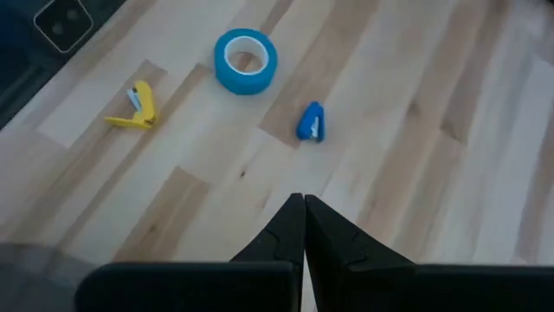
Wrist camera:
<question>To bring the small yellow stapler at <144, 116> to the small blue stapler at <310, 130>, is the motion to the right or to the left in the image?</question>
<answer>Right.</answer>
<question>In this gripper camera view, is the small blue stapler at <310, 130> too wide to fit between fingers that open to 2 inches?</question>
<answer>No.</answer>
